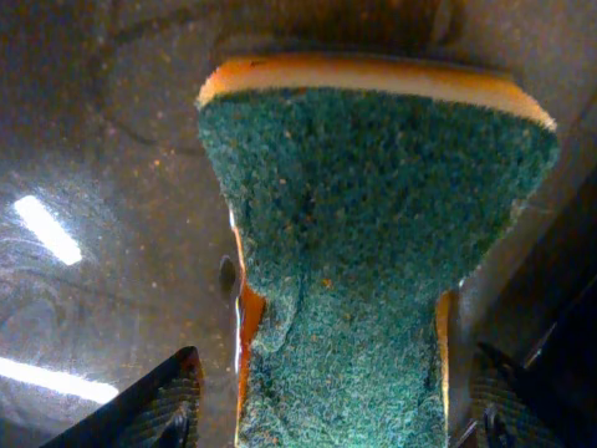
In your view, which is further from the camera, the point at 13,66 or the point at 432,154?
the point at 13,66

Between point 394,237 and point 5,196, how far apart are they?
3.80 inches

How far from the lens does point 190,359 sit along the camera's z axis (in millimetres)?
91

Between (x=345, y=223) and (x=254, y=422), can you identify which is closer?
(x=345, y=223)

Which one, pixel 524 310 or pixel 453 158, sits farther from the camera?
pixel 524 310

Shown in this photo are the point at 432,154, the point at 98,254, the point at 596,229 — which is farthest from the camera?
the point at 98,254

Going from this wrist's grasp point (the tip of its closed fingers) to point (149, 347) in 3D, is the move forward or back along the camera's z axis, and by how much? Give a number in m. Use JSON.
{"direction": "forward", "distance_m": 0.031}

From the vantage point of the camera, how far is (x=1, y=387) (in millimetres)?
142

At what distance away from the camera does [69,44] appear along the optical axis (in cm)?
8.8

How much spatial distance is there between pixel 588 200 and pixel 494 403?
5.1cm

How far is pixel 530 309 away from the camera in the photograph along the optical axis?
0.103 m

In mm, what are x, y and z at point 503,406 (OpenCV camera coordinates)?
(39, 35, 73)

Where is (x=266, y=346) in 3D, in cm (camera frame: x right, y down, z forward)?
(-0.6, 2.6, 8.7)

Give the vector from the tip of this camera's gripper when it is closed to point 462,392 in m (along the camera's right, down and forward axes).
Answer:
(0.041, 0.018, 0.025)

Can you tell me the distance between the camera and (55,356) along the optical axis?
5.20 inches

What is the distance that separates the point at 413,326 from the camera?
0.081 m

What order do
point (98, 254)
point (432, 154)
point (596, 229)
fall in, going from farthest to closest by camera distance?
point (98, 254) > point (596, 229) > point (432, 154)

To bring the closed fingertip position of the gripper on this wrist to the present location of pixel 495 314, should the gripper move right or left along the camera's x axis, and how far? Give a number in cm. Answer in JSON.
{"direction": "right", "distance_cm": 4.5}

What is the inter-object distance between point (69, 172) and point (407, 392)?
94mm

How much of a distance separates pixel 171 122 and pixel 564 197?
9.1cm

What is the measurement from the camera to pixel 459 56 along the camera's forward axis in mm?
78

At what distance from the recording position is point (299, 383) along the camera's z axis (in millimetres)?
89

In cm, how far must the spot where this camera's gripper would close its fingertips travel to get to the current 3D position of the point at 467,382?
5.0

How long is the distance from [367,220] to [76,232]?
0.262ft

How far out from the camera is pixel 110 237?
10.9 cm

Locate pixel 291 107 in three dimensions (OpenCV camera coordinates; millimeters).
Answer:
(-1, -17, 60)
